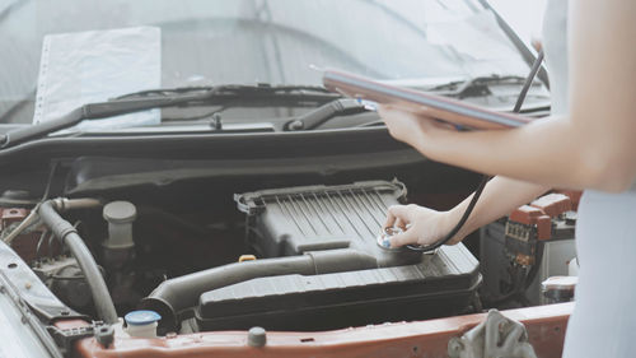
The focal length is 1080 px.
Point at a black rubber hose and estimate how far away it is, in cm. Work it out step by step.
Position in the image: (244, 272)
Opposite edges: (140, 305), (372, 256)
Size in the image = √((372 - 140)² + (305 - 256)²) = 237 px
Actual size ≈ 39.8 cm
Distance from the camera = focal length × actual size / size in the image = 1080 × 39.8 / 237 = 181.4 cm
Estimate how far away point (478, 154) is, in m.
1.282
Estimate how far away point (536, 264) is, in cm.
214.7
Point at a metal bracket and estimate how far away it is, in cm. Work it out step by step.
Position in the image: (492, 339)
Opposite edges: (448, 344), (527, 336)
Size in the image = √((527 - 448)² + (344 - 336)²) = 79 px
Actual size ≈ 12.2 cm
Distance from the camera = focal length × actual size / size in the image = 1080 × 12.2 / 79 = 166.8 cm
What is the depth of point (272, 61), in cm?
240.2
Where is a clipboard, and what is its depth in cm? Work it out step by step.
Position in the image: (420, 102)
Opposite edges: (323, 79), (532, 120)
Size in the image = √((532 - 323)² + (120 - 79)²) = 213 px
Actual size ≈ 25.3 cm
Distance from the camera = focal length × actual size / size in the image = 1080 × 25.3 / 213 = 128.3 cm
